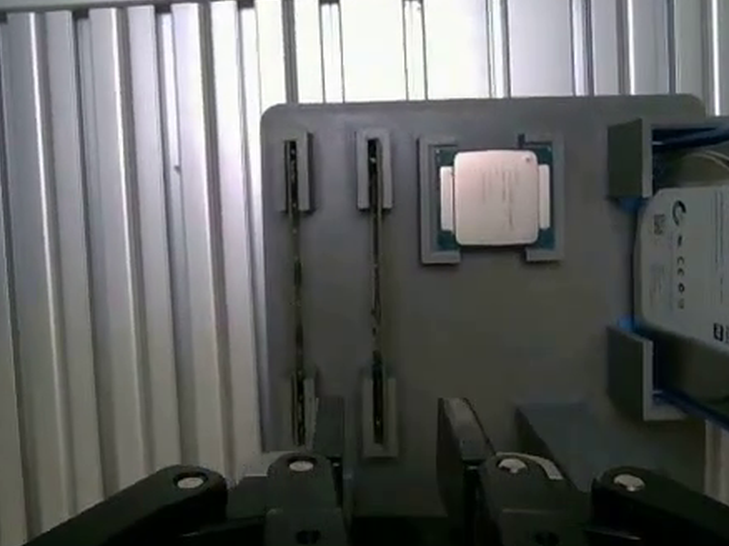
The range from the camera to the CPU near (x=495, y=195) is 293 millimetres.
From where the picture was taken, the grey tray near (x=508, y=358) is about 315 millimetres away.
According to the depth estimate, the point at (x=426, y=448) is 318 millimetres from the camera.
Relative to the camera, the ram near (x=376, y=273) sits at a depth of 307 millimetres.
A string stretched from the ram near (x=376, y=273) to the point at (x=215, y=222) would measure 82 millimetres.
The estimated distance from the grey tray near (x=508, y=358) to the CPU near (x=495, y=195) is 79 millimetres.
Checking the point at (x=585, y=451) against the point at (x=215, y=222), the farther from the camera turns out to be the point at (x=215, y=222).
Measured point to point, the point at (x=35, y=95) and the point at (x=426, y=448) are 253 millimetres apart.
